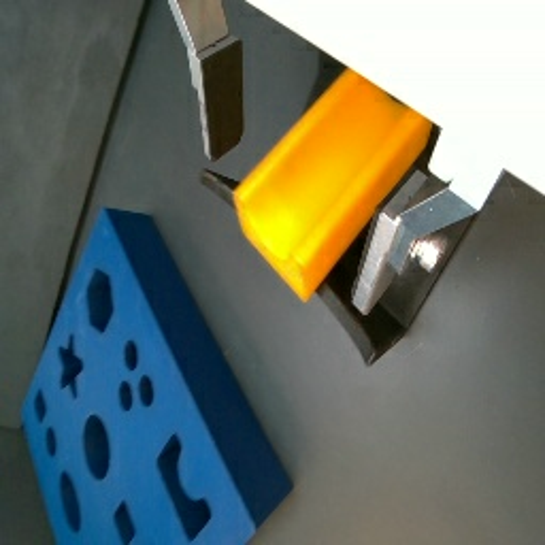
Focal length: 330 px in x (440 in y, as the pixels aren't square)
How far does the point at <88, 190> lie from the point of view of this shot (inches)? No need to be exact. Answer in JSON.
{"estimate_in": 15}
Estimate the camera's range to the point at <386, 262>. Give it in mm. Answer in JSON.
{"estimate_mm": 116}
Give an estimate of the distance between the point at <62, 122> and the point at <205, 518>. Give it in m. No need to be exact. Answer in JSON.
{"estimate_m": 0.32}
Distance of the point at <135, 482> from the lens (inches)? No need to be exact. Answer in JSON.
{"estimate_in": 10}
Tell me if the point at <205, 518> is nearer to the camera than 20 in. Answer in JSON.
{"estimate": true}
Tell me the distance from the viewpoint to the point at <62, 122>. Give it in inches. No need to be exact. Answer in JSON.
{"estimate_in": 14}
